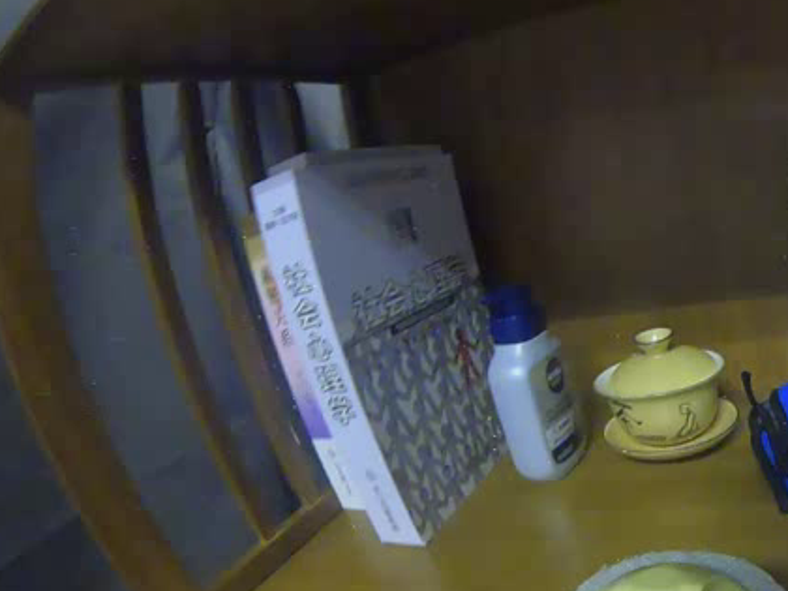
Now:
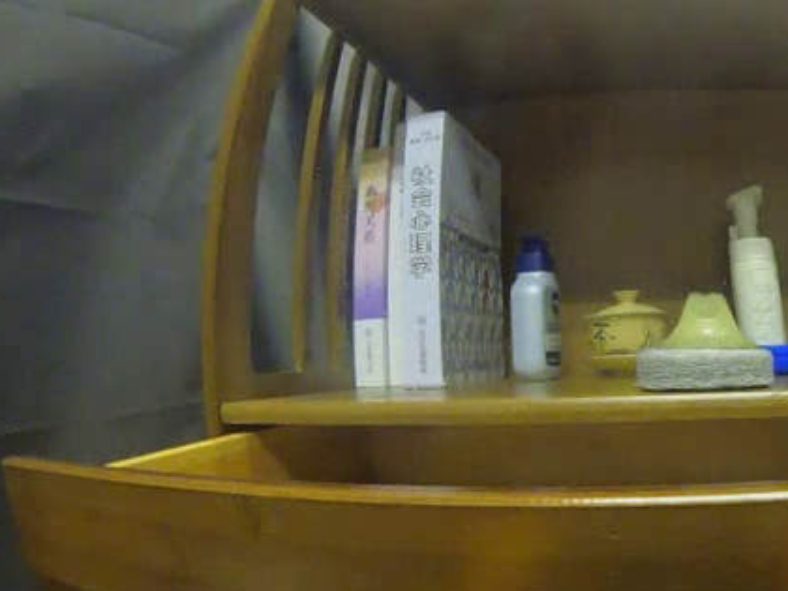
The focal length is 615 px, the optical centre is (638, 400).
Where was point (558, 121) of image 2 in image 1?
[523, 58]
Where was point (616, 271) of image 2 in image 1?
[647, 268]
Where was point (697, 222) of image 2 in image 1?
[754, 180]
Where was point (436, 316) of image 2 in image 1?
[383, 468]
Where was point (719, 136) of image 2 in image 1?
[769, 49]
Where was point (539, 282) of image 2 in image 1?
[524, 358]
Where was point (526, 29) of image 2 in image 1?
out of view
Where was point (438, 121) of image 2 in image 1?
[288, 187]
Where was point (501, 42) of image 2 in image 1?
out of view
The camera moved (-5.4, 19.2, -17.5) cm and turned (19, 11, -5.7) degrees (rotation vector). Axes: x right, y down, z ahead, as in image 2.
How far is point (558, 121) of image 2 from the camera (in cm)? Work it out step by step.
Match in image 1: (523, 58)
Lens distortion: too large to triangulate
Estimated depth: about 62.0 cm
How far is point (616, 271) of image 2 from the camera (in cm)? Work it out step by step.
Match in image 1: (647, 268)
Lens distortion: too large to triangulate
Estimated depth: about 63.1 cm
